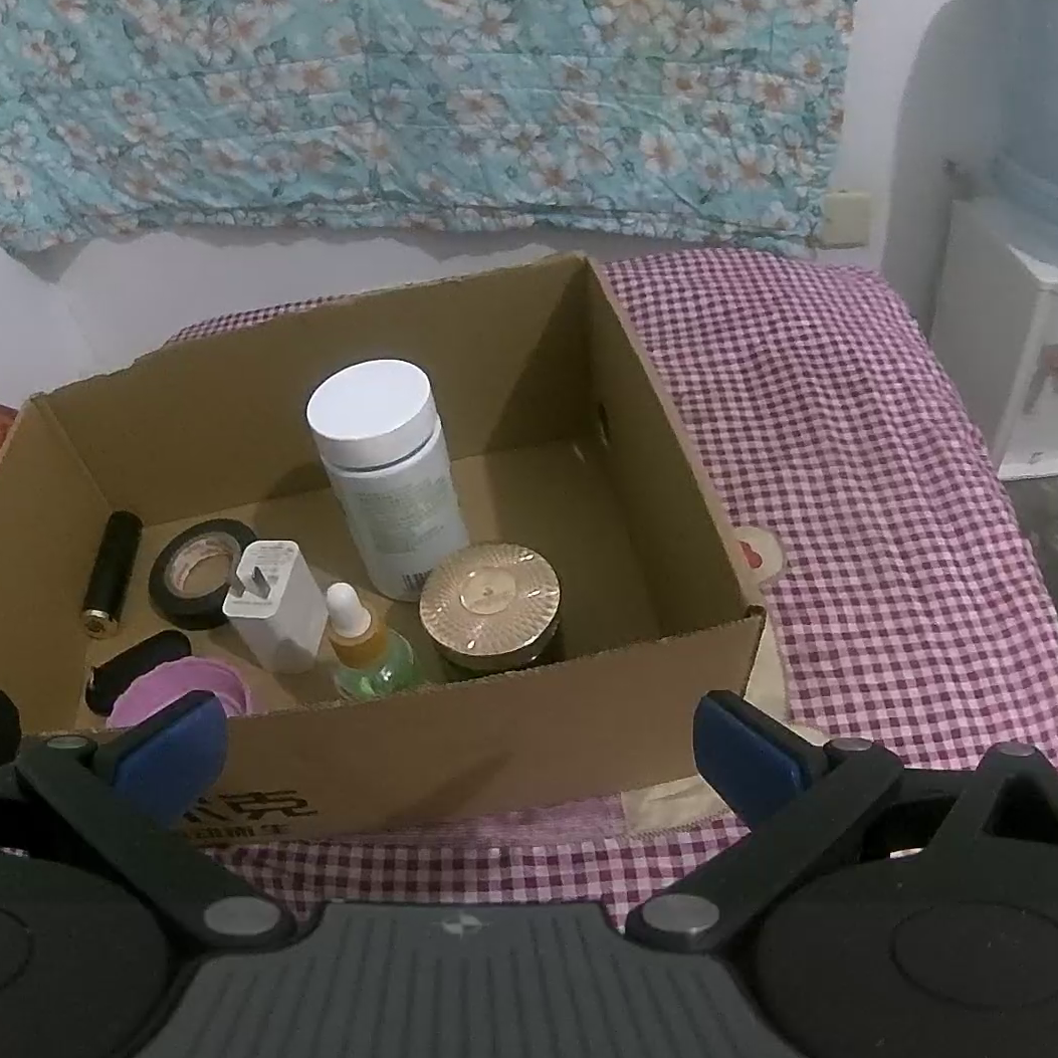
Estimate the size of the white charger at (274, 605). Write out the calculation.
Real span ≈ 6.0 cm
Edge pixels: (245, 549), (308, 669)
Span in the image = √((308 - 245)² + (669 - 549)²) = 136 px
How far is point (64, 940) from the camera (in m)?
0.048
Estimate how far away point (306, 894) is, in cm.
25.7
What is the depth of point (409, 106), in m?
0.826
